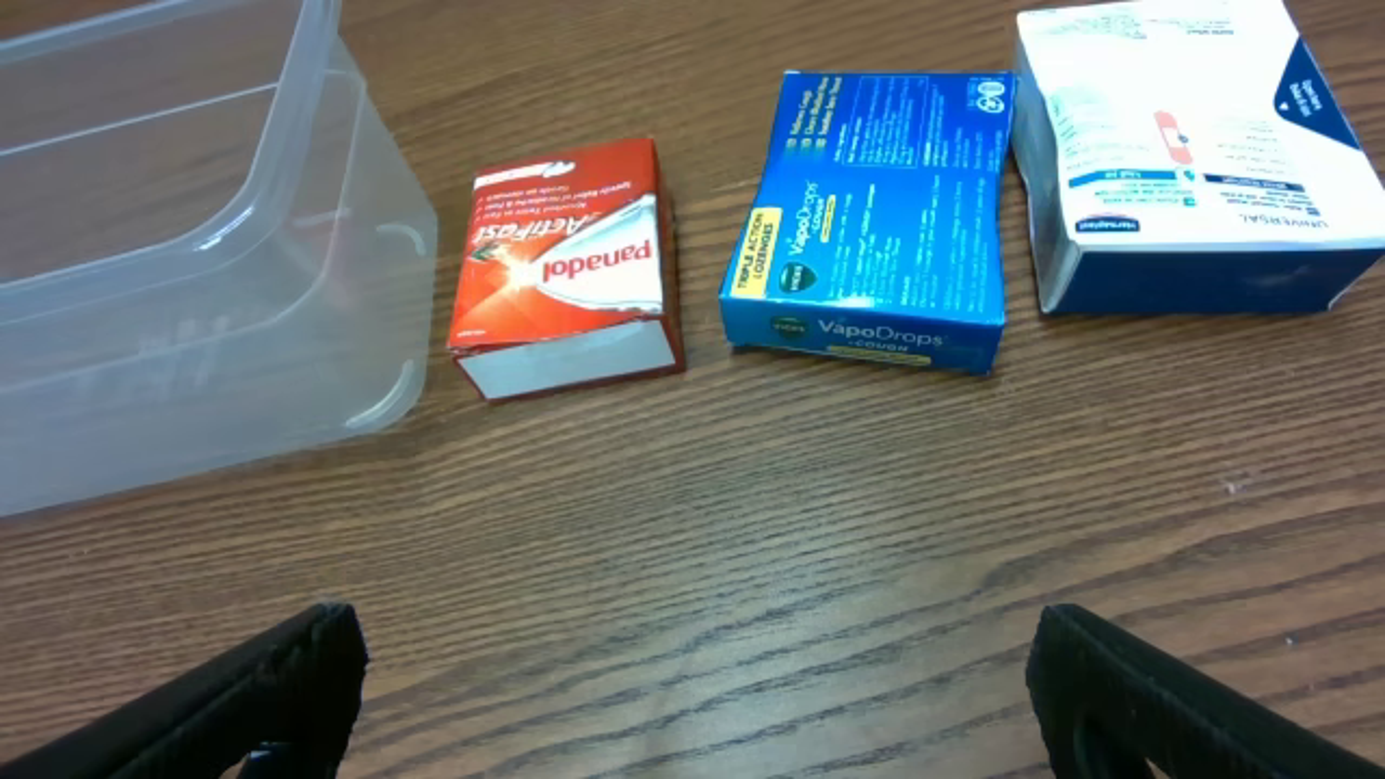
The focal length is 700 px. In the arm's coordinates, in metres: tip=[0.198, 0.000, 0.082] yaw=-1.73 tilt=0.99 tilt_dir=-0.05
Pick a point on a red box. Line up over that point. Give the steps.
Red box: at (565, 321)
Spot straight below the gripper: (746, 723)
Gap right in the picture ≈ -0.049 m
Gap up in the picture ≈ 0.110 m
Picture right, in the arm's axes = (cos(yaw), sin(yaw)) = (cos(-1.73), sin(-1.73)) = (-0.159, -0.987)
Picture up, in the arm's axes = (-sin(yaw), cos(yaw)) = (0.987, -0.159)
Move = gap right × picture right + gap up × picture up = -0.049 × (-0.159, -0.987) + 0.110 × (0.987, -0.159) = (0.116, 0.031) m
Target = tip + move = (0.198, 0.000) + (0.116, 0.031) = (0.314, 0.031) m
Length of the move = √(0.116² + 0.031²) = 0.120 m
Lined up before the move (within 0.02 m)? 0.120 ≥ 0.02, so no
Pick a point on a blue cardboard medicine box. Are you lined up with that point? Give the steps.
Blue cardboard medicine box: at (862, 273)
Spot straight below the gripper: (746, 723)
Gap right in the picture ≈ 0.039 m
Gap up in the picture ≈ 0.115 m
Picture right, in the arm's axes = (cos(yaw), sin(yaw)) = (cos(-1.73), sin(-1.73)) = (-0.159, -0.987)
Picture up, in the arm's axes = (-sin(yaw), cos(yaw)) = (0.987, -0.159)
Move = gap right × picture right + gap up × picture up = 0.039 × (-0.159, -0.987) + 0.115 × (0.987, -0.159) = (0.107, -0.057) m
Target = tip + move = (0.198, 0.000) + (0.107, -0.057) = (0.305, -0.057) m
Length of the move = √(0.107² + (-0.057)²) = 0.121 m
Lined up (within 0.02 m)? 0.121 ≥ 0.02, so no
